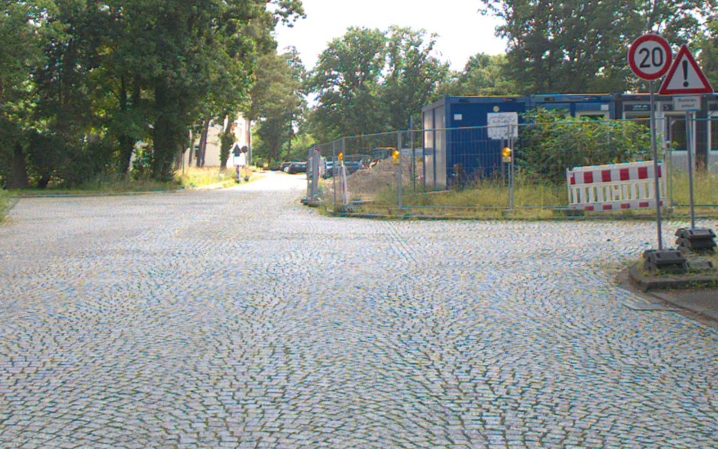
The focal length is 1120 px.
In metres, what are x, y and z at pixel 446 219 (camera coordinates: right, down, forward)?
(2.02, -0.11, 25.93)

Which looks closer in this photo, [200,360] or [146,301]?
[200,360]

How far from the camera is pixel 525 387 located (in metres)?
7.68

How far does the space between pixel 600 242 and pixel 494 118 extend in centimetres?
991

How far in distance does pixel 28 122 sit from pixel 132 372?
55.5 m

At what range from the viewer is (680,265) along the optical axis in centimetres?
1469

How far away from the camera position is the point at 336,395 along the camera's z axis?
729 cm

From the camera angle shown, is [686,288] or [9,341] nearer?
[9,341]

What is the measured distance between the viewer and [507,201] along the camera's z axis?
27695 mm

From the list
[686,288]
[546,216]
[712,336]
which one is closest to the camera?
[712,336]

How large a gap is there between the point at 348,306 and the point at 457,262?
5.44 m

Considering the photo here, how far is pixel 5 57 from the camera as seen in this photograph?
53116 mm

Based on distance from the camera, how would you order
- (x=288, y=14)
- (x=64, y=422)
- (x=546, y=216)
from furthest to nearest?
1. (x=288, y=14)
2. (x=546, y=216)
3. (x=64, y=422)

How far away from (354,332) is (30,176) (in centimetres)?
5916

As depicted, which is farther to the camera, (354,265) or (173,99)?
(173,99)

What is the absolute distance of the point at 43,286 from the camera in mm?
13360

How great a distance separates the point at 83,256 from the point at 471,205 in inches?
507

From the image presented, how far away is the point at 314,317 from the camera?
10830 millimetres

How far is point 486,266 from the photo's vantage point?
16.2 meters

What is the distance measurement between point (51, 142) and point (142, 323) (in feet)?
171

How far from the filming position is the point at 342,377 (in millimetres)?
7926

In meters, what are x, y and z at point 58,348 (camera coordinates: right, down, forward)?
(-2.40, 0.95, 8.93)

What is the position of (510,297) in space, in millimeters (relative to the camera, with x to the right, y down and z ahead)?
(1716, 781, 12929)
